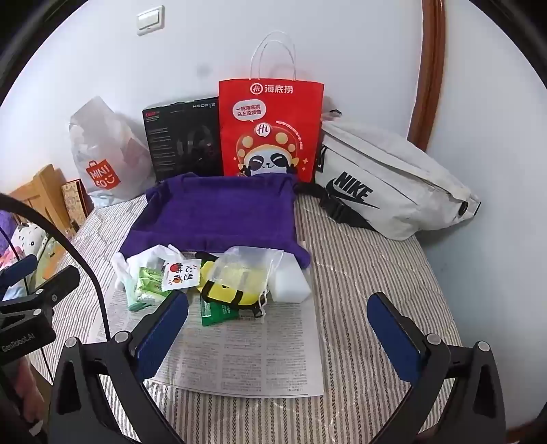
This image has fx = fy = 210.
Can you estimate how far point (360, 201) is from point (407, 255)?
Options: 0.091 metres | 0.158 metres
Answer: 0.158 metres
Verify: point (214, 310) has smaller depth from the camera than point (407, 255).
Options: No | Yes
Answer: Yes
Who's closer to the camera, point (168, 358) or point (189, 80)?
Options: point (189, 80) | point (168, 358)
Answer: point (168, 358)
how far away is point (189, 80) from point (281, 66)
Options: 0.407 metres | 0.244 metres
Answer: 0.244 metres
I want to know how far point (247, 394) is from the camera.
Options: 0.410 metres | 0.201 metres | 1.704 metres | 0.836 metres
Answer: 0.201 metres
